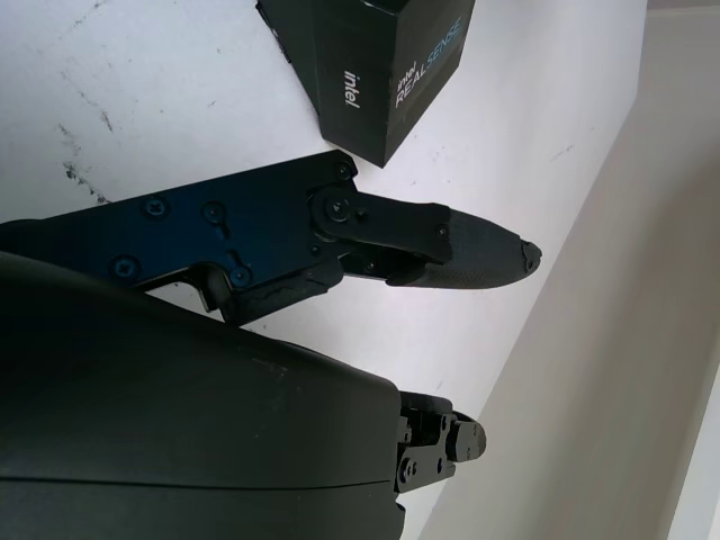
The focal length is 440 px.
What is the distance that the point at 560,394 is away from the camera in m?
0.841

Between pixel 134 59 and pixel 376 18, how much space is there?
3.56 inches

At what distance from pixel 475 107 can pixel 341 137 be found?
0.593 ft

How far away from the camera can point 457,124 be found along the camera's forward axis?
35.6 cm

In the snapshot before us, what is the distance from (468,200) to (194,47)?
29.0cm

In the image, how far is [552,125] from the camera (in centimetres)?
53.7

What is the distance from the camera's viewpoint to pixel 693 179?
1.019 m

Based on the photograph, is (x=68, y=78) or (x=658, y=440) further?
(x=658, y=440)

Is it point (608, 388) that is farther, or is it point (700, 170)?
point (700, 170)

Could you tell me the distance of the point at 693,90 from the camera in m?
1.096

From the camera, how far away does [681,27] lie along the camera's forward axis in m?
1.190

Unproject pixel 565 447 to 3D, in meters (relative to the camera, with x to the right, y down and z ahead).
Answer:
(0.352, 0.317, 0.789)

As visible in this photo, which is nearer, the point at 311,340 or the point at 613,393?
the point at 311,340

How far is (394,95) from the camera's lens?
197mm

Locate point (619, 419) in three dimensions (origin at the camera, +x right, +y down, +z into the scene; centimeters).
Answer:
(45.9, 27.3, 80.7)

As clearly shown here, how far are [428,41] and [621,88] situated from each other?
0.719 m

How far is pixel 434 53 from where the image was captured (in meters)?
0.214

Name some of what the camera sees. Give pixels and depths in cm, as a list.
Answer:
- box (377,68): 18.4 cm
